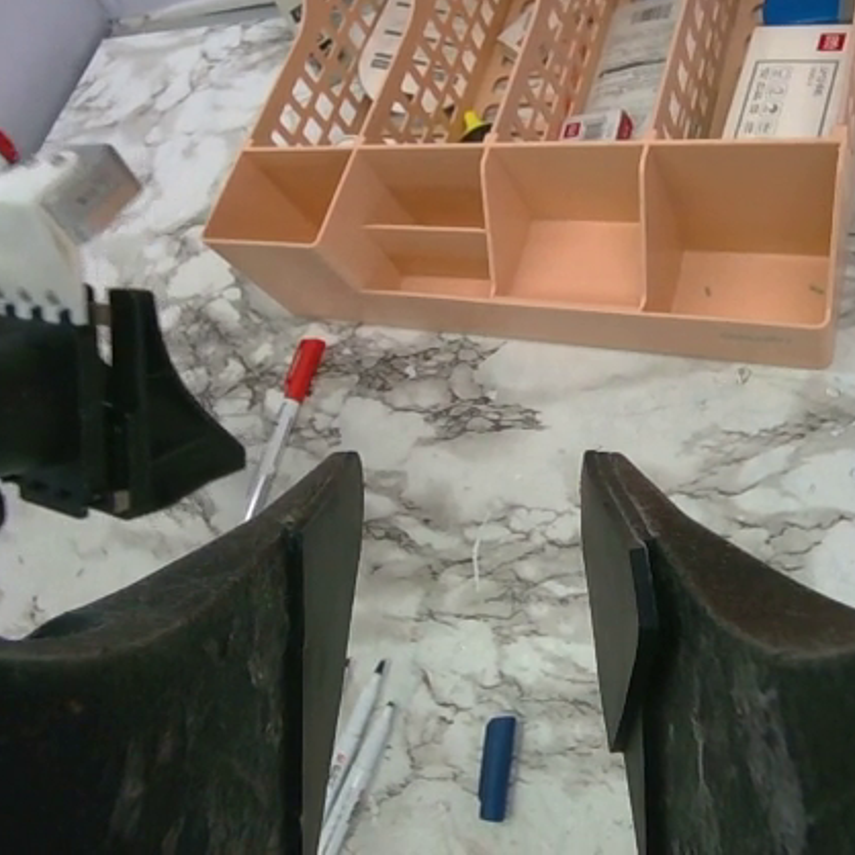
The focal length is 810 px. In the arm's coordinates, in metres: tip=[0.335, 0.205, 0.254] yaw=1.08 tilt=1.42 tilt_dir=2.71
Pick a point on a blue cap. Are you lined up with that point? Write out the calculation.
Blue cap: at (498, 741)
Where the gripper would land if lowered straight down: (693, 669)
Error right in the image ≈ -0.086 m
Error up in the image ≈ -0.024 m
Image right, in the arm's axes = (cos(yaw), sin(yaw)) = (cos(1.08), sin(1.08)) = (0.471, 0.882)
Image up, in the arm's axes = (-sin(yaw), cos(yaw)) = (-0.882, 0.471)
Move = error right * image right + error up * image up = -0.086 * (0.471, 0.882) + (-0.024) * (-0.882, 0.471) = (-0.019, -0.087) m
Goal = tip + move = (0.335, 0.205) + (-0.019, -0.087) = (0.316, 0.118) m
Distance to move = sqrt((-0.019)^2 + (-0.087)^2) = 0.089 m
Lined up (within 0.02 m)? 0.089 >= 0.02, so no
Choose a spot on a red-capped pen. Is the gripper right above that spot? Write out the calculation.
Red-capped pen: at (307, 358)
Where the gripper would land if lowered straight down: (693, 669)
Error right in the image ≈ -0.201 m
Error up in the image ≈ 0.190 m
Image right, in the arm's axes = (cos(yaw), sin(yaw)) = (cos(1.08), sin(1.08)) = (0.471, 0.882)
Image up, in the arm's axes = (-sin(yaw), cos(yaw)) = (-0.882, 0.471)
Move = error right * image right + error up * image up = -0.201 * (0.471, 0.882) + 0.190 * (-0.882, 0.471) = (-0.262, -0.088) m
Goal = tip + move = (0.335, 0.205) + (-0.262, -0.088) = (0.073, 0.117) m
Distance to move = sqrt((-0.262)^2 + (-0.088)^2) = 0.276 m
Lined up (within 0.02 m)? 0.276 >= 0.02, so no
